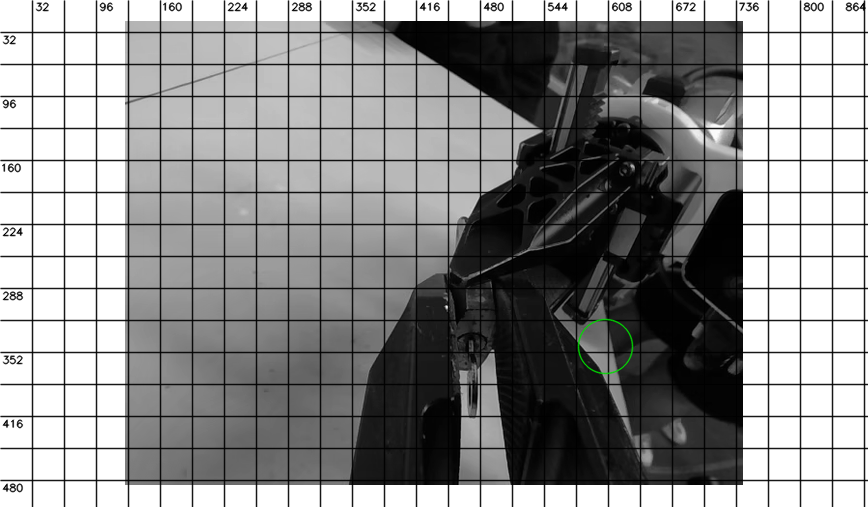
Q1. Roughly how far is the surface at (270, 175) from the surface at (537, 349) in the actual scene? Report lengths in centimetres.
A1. about 22.5 cm

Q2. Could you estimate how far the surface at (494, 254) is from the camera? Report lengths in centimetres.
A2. about 9.1 cm

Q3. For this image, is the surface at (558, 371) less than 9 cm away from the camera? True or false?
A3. true

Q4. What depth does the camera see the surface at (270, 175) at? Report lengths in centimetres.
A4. about 24.2 cm

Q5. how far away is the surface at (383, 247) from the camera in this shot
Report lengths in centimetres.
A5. about 24.8 cm

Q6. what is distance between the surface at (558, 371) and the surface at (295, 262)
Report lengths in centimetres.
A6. about 17.4 cm

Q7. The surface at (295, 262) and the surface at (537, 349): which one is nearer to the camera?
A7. the surface at (537, 349)

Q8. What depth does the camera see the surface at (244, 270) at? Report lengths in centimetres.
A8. about 18.9 cm

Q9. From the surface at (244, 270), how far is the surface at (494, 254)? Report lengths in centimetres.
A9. about 14.6 cm

